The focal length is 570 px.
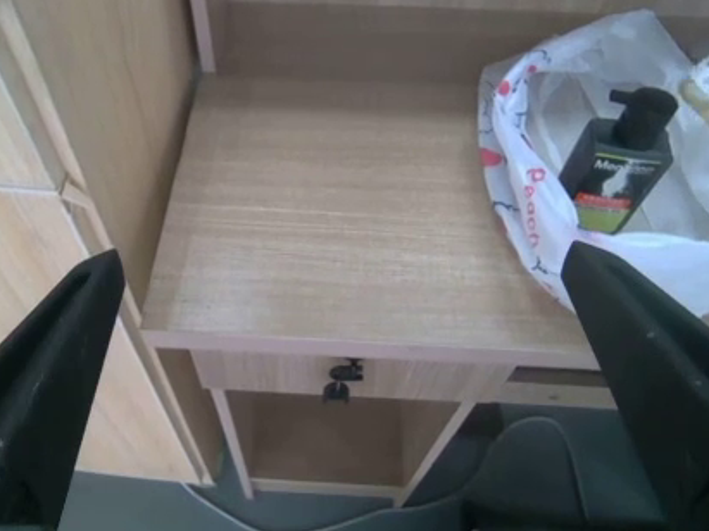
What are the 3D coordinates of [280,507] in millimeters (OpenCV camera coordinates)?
(-136, 438, 1020)

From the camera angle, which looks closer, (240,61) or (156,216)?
(156,216)

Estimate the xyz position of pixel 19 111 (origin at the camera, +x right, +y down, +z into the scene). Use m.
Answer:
(-0.191, -0.088, 0.313)

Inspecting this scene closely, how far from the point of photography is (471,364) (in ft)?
1.672

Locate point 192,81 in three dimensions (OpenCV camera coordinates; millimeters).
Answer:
(-175, -195, 611)

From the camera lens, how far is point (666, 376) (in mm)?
100

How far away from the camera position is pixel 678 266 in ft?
1.359

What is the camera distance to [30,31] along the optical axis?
0.979 ft

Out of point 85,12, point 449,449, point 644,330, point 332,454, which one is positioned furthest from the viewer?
point 449,449

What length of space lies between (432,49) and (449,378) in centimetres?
37.5

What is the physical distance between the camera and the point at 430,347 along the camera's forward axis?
45.3cm

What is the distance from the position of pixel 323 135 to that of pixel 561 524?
853mm

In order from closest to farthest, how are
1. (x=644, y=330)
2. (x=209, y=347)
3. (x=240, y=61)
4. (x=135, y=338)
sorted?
(x=644, y=330)
(x=209, y=347)
(x=135, y=338)
(x=240, y=61)

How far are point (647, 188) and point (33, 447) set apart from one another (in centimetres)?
49.4

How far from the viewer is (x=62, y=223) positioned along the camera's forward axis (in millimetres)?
390

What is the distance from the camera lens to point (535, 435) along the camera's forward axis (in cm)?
114.8

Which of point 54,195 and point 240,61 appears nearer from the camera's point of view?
point 54,195

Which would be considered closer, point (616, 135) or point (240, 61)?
point (616, 135)

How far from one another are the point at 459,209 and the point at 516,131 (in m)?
0.079

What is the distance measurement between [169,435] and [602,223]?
0.580m

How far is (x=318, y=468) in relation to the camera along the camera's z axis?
3.162 feet

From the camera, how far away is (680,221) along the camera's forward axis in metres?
0.531

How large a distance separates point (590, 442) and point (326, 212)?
0.881 m
